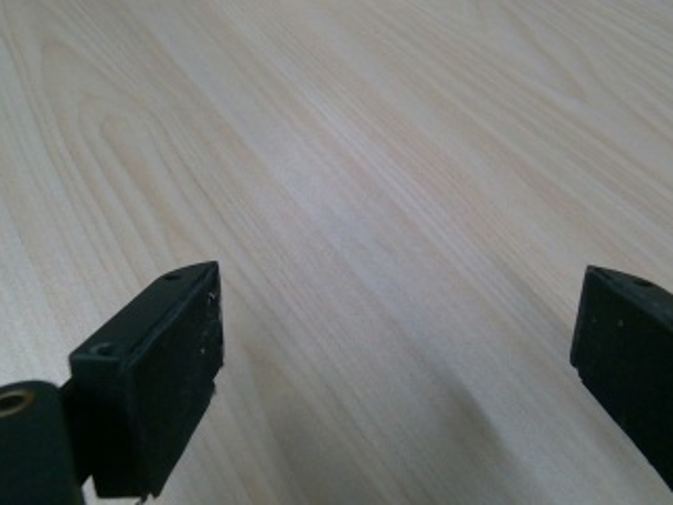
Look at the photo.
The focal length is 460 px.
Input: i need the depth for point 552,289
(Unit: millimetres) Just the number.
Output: 141
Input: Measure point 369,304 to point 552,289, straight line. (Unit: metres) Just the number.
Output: 0.058
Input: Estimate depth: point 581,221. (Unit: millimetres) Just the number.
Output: 153
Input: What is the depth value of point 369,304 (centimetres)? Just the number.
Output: 13.6
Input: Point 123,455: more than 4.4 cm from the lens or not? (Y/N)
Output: Y
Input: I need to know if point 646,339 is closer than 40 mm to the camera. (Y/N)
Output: N
